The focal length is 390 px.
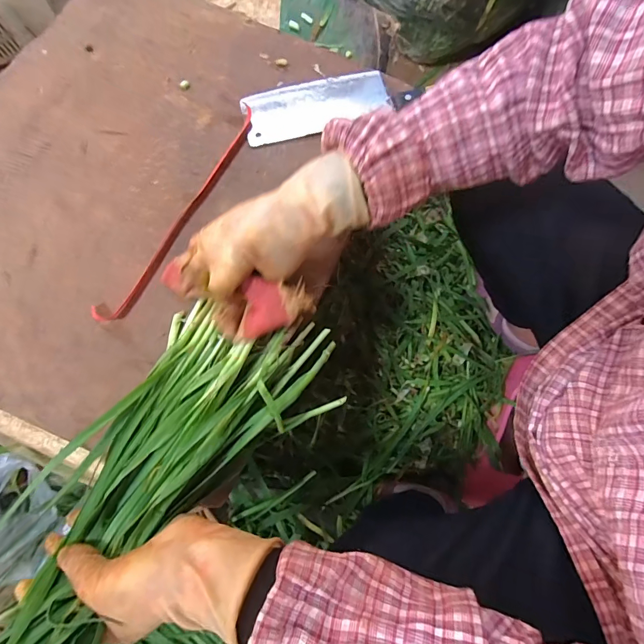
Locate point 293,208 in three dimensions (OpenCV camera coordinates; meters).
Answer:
(-0.025, -0.098, 0.339)

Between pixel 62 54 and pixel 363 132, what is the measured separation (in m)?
0.400

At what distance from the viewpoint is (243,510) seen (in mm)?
584

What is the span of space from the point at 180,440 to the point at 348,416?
35.1 cm

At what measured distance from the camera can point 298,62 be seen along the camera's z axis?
47.8 centimetres

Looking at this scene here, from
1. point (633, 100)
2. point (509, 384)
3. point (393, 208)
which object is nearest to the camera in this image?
point (633, 100)

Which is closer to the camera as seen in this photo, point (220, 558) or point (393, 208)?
point (220, 558)

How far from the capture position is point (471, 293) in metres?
0.743

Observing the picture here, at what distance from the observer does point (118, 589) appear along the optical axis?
10.24 inches

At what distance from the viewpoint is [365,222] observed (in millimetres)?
352

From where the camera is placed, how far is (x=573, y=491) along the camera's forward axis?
0.349m

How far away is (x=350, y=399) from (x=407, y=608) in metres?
0.375

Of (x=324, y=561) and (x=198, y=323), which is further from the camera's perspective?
(x=198, y=323)

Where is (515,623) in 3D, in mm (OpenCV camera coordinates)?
(132, 205, 268)

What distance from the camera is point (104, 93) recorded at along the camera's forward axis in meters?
0.454

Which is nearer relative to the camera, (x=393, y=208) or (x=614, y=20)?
(x=614, y=20)

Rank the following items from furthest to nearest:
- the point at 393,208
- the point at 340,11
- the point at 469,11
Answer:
the point at 469,11 > the point at 340,11 > the point at 393,208

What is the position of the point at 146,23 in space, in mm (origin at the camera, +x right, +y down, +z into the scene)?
(-212, -359, 475)

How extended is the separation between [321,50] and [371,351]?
41.4cm

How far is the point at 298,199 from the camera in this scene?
1.119 feet

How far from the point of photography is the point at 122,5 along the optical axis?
48.2cm

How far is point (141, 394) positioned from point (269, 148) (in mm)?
300

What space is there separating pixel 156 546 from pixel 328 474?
0.392 m
